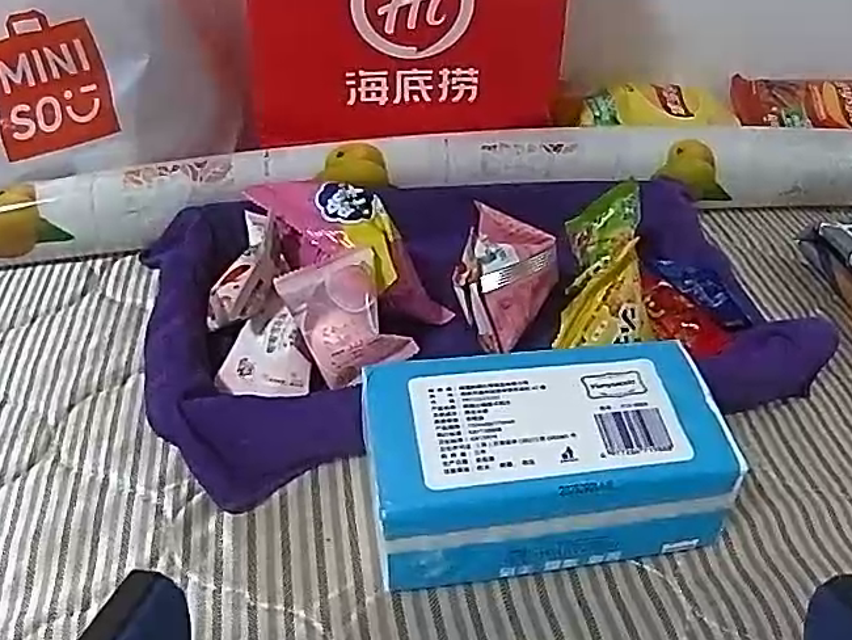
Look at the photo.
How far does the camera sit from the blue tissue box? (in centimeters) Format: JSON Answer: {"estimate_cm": 32}
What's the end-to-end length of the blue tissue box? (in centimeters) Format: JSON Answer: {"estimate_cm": 16}
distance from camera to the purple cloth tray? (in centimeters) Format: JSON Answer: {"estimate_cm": 37}
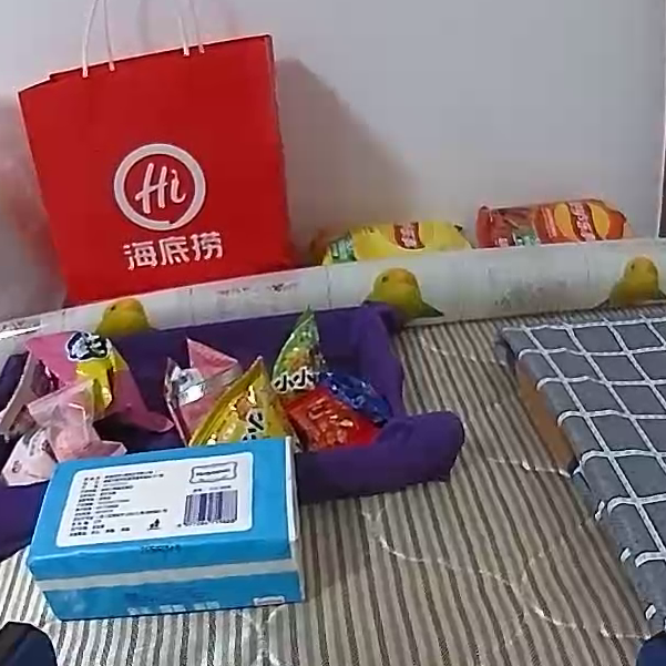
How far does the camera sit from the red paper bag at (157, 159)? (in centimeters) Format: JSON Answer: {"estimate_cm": 56}
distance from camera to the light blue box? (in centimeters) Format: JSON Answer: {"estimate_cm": 36}
